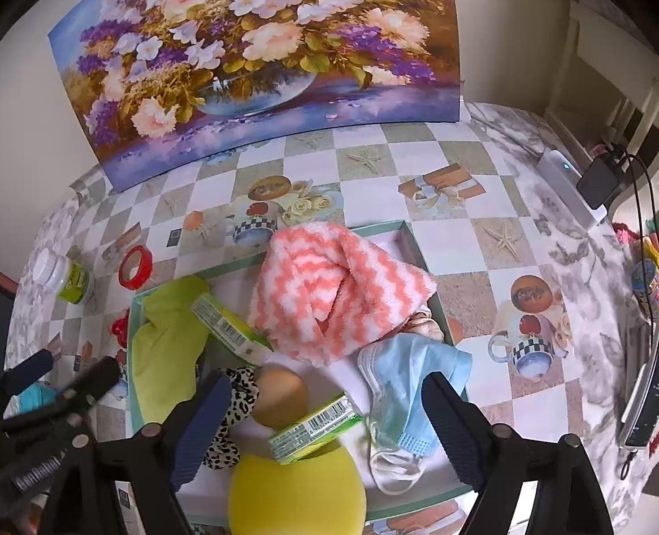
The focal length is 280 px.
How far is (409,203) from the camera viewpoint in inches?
10.88

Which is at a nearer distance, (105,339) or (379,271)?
(379,271)

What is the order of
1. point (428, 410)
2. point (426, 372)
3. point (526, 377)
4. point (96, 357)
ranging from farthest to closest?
point (96, 357), point (526, 377), point (426, 372), point (428, 410)

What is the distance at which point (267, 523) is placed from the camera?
12.0 centimetres

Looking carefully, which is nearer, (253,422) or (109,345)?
(253,422)

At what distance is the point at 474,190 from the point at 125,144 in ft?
1.67

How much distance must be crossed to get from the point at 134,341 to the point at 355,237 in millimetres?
233

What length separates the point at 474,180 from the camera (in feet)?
0.92

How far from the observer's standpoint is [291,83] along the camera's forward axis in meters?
0.30

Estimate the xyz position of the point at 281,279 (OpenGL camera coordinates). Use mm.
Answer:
(-34, -8, -194)

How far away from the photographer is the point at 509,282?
225 millimetres

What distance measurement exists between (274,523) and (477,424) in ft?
0.51

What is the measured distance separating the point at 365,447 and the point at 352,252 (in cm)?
15.0

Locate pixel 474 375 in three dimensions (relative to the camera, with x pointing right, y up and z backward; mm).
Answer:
(122, -87, -194)

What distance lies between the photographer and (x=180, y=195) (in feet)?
1.12

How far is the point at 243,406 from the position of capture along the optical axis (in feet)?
0.56

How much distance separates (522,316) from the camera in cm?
20.9

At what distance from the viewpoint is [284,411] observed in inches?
7.37

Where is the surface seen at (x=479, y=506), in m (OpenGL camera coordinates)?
(0.036, -0.054, -0.038)

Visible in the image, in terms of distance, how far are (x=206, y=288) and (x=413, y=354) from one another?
0.652ft

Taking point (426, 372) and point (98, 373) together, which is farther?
point (426, 372)

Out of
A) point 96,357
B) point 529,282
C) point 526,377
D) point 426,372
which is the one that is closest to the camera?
point 426,372

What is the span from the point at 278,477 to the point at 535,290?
0.28 meters
